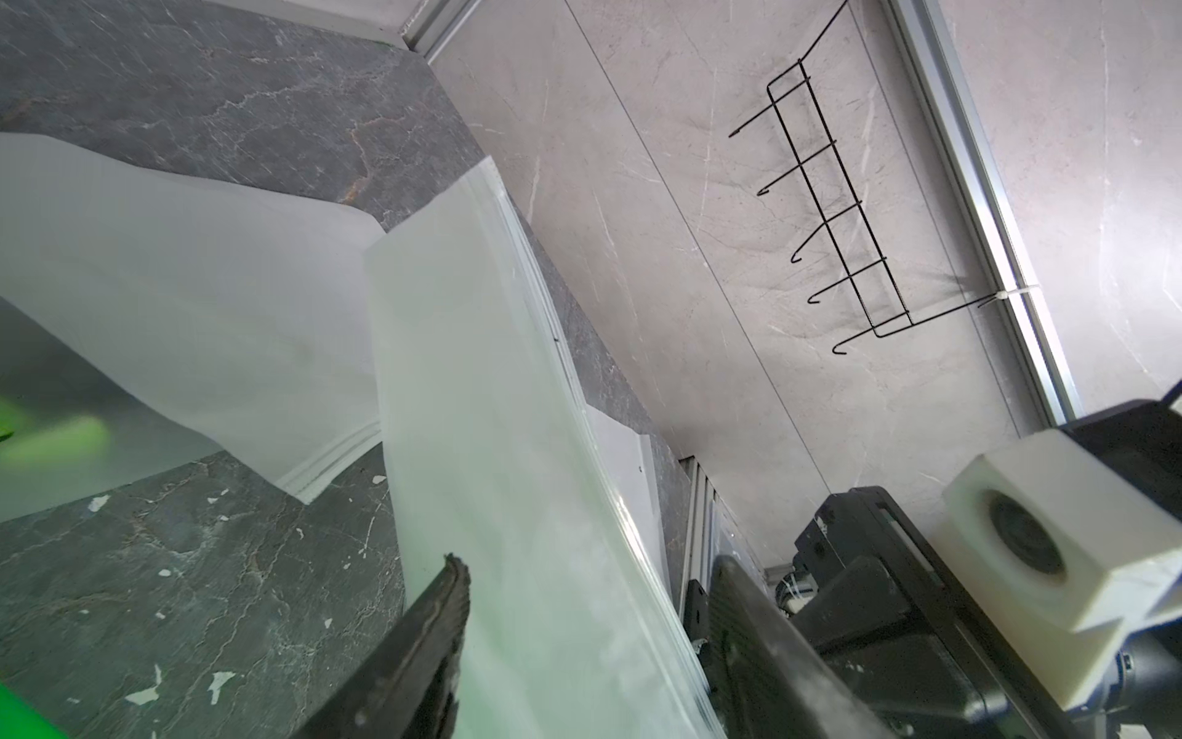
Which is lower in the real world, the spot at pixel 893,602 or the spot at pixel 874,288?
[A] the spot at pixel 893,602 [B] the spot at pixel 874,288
A
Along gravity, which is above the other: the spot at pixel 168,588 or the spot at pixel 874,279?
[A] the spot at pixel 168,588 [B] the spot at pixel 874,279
B
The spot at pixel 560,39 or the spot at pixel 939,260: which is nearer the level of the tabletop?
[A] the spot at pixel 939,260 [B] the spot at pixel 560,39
B
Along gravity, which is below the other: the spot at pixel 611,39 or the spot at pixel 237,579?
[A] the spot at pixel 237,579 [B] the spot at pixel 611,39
A
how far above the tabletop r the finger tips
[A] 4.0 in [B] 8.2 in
B
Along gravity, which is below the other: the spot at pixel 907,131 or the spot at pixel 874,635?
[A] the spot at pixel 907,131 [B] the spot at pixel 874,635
B
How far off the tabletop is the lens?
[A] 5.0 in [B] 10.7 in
B
